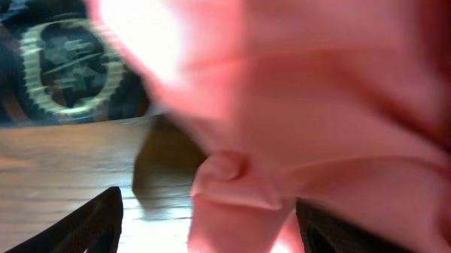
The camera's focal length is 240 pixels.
- Tell the distance of the fingers tips to the pink cloth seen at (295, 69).
- Approx. 66 mm.
